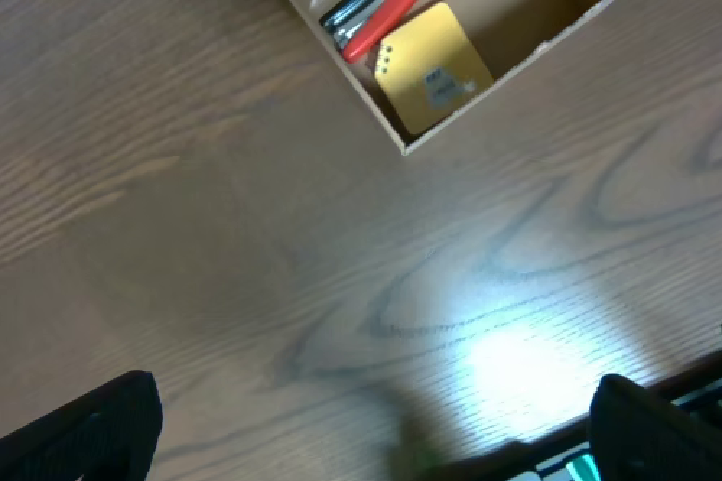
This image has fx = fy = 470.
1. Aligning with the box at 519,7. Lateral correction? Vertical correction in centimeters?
12.1 to the right; 6.9 up
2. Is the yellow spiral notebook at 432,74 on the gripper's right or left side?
right
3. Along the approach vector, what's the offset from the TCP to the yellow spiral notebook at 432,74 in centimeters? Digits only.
33.0
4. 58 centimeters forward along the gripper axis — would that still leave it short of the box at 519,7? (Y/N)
N.
